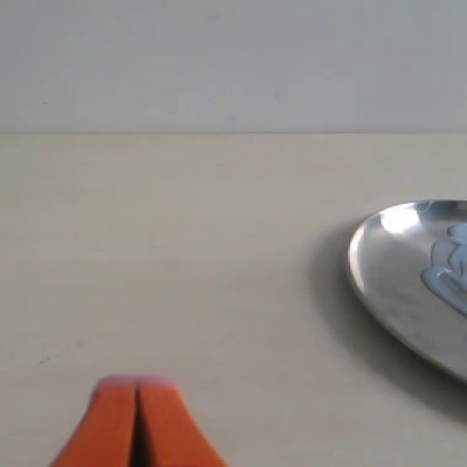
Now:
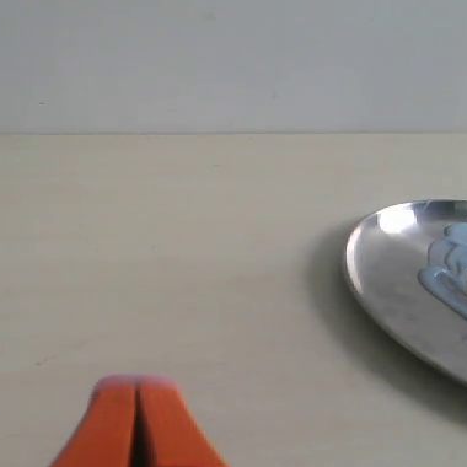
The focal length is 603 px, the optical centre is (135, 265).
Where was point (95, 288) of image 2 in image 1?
[97, 287]
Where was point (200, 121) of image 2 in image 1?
[203, 121]
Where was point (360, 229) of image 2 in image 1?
[363, 229]
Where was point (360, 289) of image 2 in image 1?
[363, 288]
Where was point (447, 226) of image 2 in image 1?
[450, 226]
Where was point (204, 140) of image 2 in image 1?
[206, 141]
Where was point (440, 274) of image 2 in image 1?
[443, 274]
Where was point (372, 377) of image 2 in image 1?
[375, 377]
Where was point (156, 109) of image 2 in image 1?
[158, 110]
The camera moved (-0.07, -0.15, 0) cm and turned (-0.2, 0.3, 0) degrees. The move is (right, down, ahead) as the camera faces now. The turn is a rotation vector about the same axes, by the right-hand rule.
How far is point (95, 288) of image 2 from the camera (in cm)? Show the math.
Match in image 1: (97, 287)
Lens distortion: small
With the camera's turn undone = (97, 287) rotated by (0.2, -0.3, 0) degrees = (94, 285)
Disparity in y = 285 − 288 = -3 px, too small to triangulate
Estimated depth ≈ 43.3 cm
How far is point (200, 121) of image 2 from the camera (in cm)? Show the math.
Match in image 1: (203, 121)
Lens distortion: small
With the camera's turn undone = (203, 121) rotated by (0.2, -0.3, 0) degrees = (200, 119)
Disparity in y = 119 − 121 = -2 px, too small to triangulate
Estimated depth ≈ 66.8 cm
